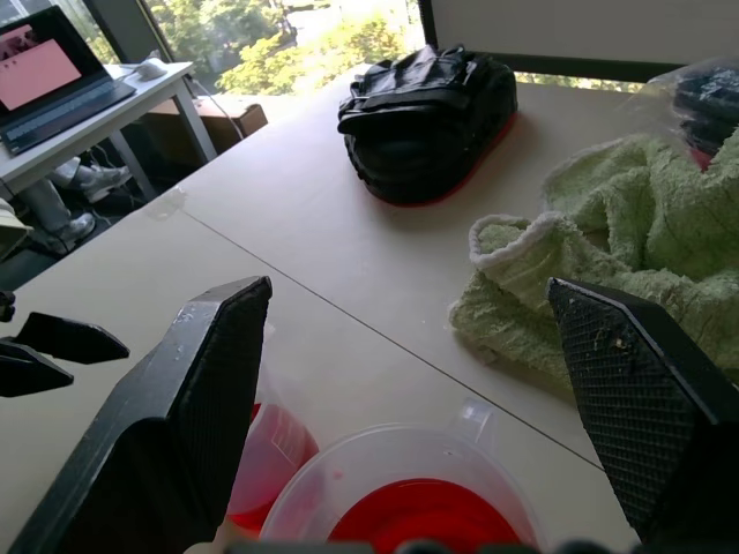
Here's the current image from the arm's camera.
Question: Check which of the spot at pixel column 715, row 226 and the spot at pixel column 478, row 494 is farther from the camera.
Answer: the spot at pixel column 715, row 226

Question: Check which of the spot at pixel column 270, row 227 and the spot at pixel column 692, row 121 is farther from the camera.
Answer: the spot at pixel column 270, row 227

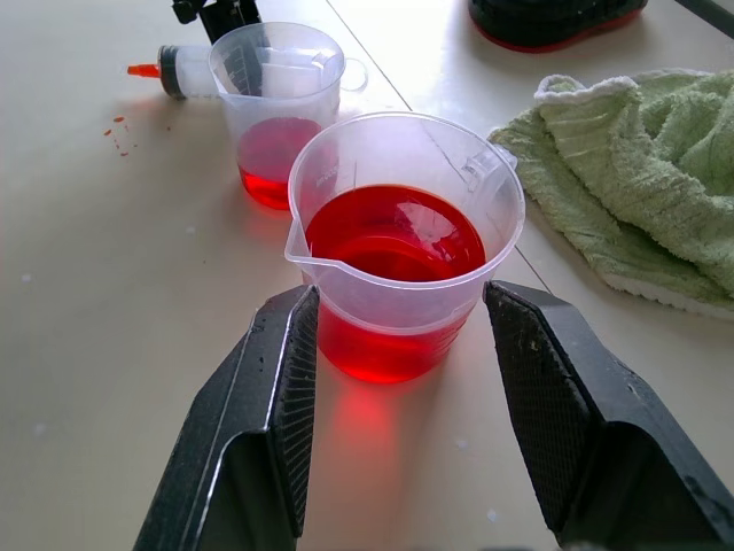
Question: Check which of the spot at pixel column 384, row 40 and the spot at pixel column 463, row 183 is farther from the camera.
Answer: the spot at pixel column 384, row 40

Question: Check which of the spot at pixel column 145, row 109 and the spot at pixel column 540, row 247 is farther from the camera.
Answer: the spot at pixel column 145, row 109

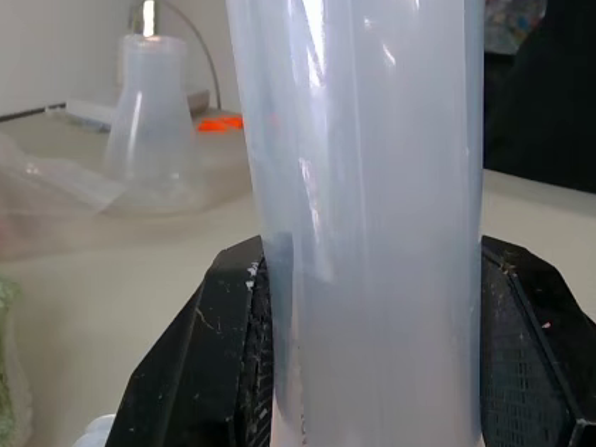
Question: Check which of the spot at pixel column 2, row 223 and the spot at pixel column 440, row 107 is farther from the camera.
Answer: the spot at pixel column 2, row 223

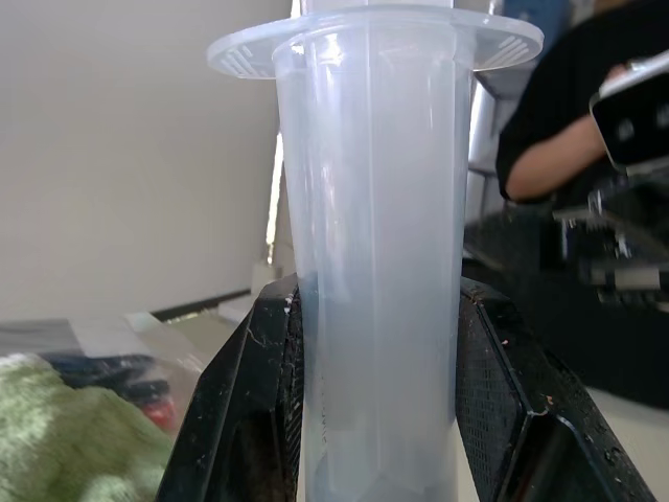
Question: Check which of the spot at pixel column 90, row 417 and the spot at pixel column 220, row 47 is farther from the camera.
Answer: the spot at pixel column 90, row 417

